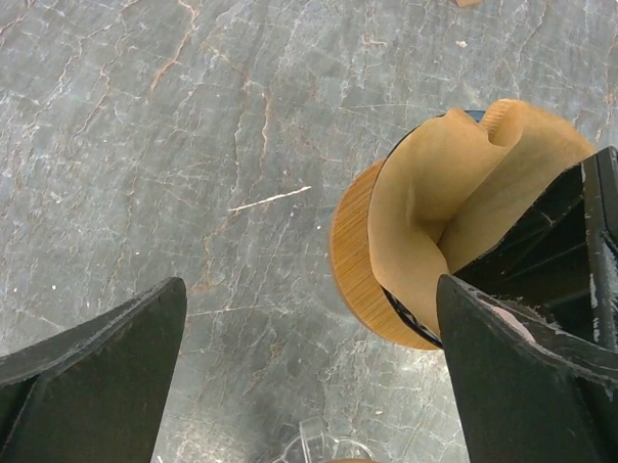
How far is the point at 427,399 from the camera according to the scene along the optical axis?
352mm

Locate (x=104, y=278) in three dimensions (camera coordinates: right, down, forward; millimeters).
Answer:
(-152, 35, 331)

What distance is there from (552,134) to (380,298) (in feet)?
0.33

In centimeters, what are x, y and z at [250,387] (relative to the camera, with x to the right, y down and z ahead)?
(-4.4, 11.8, 33.4)

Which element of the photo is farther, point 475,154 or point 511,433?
point 475,154

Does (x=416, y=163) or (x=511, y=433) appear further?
(x=416, y=163)

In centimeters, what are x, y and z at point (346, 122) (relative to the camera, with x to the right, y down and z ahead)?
(3.2, -9.3, 37.7)

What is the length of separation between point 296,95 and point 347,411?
260mm

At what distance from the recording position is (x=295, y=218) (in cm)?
35.8

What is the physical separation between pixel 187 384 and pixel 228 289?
7.5 cm

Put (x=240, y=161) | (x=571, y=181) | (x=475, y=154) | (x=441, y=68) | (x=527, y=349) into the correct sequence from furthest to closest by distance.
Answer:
(x=441, y=68) > (x=240, y=161) > (x=475, y=154) > (x=571, y=181) > (x=527, y=349)

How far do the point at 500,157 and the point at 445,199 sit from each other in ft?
0.10

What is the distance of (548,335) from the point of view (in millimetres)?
91

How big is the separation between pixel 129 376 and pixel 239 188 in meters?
0.26

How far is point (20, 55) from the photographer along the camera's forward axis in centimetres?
34.5

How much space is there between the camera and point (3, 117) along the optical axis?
337mm

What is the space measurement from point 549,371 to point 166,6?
0.40m

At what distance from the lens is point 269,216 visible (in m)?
0.36

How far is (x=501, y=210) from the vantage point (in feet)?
0.62

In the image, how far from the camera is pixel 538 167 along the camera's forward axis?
177 mm

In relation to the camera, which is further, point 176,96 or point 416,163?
point 176,96

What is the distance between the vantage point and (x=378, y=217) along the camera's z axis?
0.563 feet

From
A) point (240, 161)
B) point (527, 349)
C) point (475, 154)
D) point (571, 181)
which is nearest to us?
point (527, 349)
